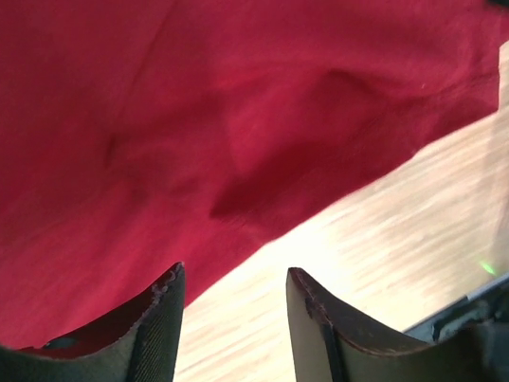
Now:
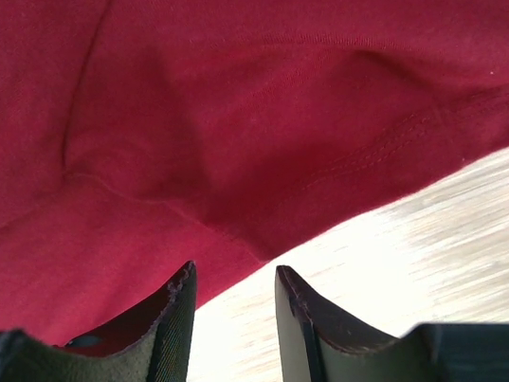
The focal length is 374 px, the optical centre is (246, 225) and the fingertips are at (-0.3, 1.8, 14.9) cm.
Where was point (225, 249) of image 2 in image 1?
[225, 239]
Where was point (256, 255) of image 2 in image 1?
[257, 240]
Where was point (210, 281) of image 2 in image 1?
[212, 270]
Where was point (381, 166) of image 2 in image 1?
[357, 158]
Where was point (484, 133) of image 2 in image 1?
[421, 131]
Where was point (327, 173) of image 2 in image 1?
[317, 167]
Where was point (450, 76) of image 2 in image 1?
[397, 89]
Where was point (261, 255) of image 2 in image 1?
[261, 240]
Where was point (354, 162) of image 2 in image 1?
[336, 156]
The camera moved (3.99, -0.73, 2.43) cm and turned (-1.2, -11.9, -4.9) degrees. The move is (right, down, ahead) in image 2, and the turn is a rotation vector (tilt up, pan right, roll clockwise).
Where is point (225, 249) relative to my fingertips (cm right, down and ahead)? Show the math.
Match in image 1: (225, 239)
Lens distortion: small
With the camera's turn undone = (225, 239) rotated by (1.2, 11.9, 4.9) degrees = (302, 233)
Disparity in x = 302 - 225 = 77 px
Pixels from centre = 302 - 246 = 56 px
Depth = (focal length * move right - pixels from centre * move ahead) / disparity = (374 * 3.99 - 56 * 2.43) / 77 = (1492.26 - 136.08) / 77 = 1356.18 / 77 = 17.6 cm
Right of the camera = (x - centre x) * depth / focal length = (225 - 246) * 17.6 / 374 = -1.0 cm
Down from the camera = (y - centre y) * depth / focal length = (249 - 225) * 17.6 / 374 = 1.1 cm
Offset = (right, down, depth) - fingertips = (-1.0, 1.1, 17.6) - (-0.3, 1.8, 14.9) = (-0.7, -0.7, 2.7) cm
If I closed now, would that point be between the fingertips? no
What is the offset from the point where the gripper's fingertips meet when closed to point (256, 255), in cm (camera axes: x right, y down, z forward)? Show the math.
Match in image 1: (257, 240)
Lens distortion: small
With the camera's turn undone = (257, 240) rotated by (1.2, 11.9, 4.9) degrees = (335, 237)
Disparity in x = 335 - 256 = 79 px
Pixels from centre = 335 - 246 = 89 px
Depth = (focal length * move right - pixels from centre * move ahead) / disparity = (374 * 3.99 - 89 * 2.43) / 79 = (1492.26 - 216.27) / 79 = 1275.99 / 79 = 16.2 cm
Right of the camera = (x - centre x) * depth / focal length = (256 - 246) * 16.2 / 374 = 0.4 cm
Down from the camera = (y - centre y) * depth / focal length = (255 - 225) * 16.2 / 374 = 1.3 cm
Offset = (right, down, depth) - fingertips = (0.4, 1.3, 16.2) - (-0.3, 1.8, 14.9) = (0.7, -0.5, 1.3) cm
If I closed now, would that point be between the fingertips? maybe
